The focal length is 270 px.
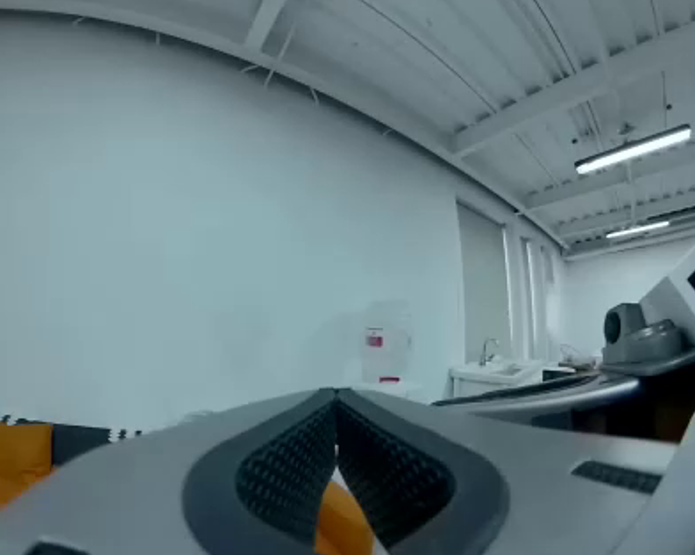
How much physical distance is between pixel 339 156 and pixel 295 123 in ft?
1.218

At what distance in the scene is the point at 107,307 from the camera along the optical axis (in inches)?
34.76

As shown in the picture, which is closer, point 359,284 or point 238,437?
point 238,437

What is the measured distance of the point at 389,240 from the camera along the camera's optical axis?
73.52 inches

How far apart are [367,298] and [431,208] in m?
1.098

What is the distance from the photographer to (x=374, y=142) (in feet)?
6.352

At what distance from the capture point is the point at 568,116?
1.759 m

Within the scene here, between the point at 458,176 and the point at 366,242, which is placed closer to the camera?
the point at 366,242

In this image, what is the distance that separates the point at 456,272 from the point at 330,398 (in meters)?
2.425

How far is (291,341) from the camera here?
4.446ft

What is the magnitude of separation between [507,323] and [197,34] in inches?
162.47

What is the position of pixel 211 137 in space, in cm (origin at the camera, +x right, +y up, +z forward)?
(-72.5, 74.7, 122.2)

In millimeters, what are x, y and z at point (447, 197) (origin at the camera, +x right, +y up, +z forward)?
(964, 754, 2419)

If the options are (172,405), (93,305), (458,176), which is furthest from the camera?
(458,176)

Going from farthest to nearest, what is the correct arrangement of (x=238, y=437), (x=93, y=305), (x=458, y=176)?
1. (x=458, y=176)
2. (x=93, y=305)
3. (x=238, y=437)

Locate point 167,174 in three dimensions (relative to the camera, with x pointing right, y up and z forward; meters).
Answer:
(-0.865, 0.488, 1.077)

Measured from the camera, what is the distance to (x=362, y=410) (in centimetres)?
9.3

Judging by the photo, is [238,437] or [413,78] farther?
[413,78]

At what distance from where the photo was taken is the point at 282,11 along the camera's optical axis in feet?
3.670

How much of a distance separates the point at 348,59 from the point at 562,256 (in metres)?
5.478

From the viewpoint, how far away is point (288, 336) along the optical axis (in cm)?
134.8

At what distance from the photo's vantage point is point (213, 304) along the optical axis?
1.153m

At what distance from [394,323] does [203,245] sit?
3.454ft
